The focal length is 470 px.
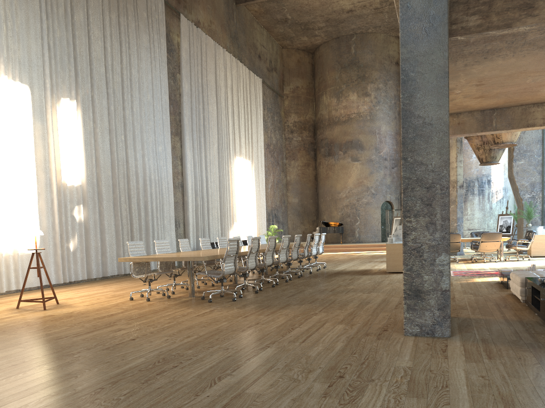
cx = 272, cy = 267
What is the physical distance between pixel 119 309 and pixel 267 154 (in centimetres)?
1845

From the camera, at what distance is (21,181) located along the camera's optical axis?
9.91 metres

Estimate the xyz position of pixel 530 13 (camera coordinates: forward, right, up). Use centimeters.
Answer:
(484, 267, 263)

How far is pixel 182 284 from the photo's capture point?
904cm

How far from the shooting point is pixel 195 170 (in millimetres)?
16839

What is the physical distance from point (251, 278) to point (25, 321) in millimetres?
5824

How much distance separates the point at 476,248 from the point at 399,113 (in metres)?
14.8

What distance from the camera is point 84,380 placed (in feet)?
11.9

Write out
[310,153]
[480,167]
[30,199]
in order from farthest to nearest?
[310,153] → [480,167] → [30,199]

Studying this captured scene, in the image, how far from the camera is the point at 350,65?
25241 mm

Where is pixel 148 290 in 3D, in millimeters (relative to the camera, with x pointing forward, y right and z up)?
(8109, -2145, -412)

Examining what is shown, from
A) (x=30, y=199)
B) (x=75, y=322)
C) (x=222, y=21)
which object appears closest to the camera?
(x=75, y=322)

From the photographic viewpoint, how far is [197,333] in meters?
5.21

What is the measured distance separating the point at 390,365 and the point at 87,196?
1002 centimetres

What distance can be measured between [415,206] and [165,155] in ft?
39.1

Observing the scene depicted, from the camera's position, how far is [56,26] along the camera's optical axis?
35.4ft

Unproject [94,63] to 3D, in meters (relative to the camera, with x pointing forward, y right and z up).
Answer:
(11.94, -4.54, 5.21)

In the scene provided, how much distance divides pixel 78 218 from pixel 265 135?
47.3 feet

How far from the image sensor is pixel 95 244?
12.0m

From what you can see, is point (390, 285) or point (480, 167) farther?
point (480, 167)

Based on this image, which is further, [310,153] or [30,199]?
[310,153]

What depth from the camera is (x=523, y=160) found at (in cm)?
1668

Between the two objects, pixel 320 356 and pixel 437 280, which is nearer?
pixel 320 356
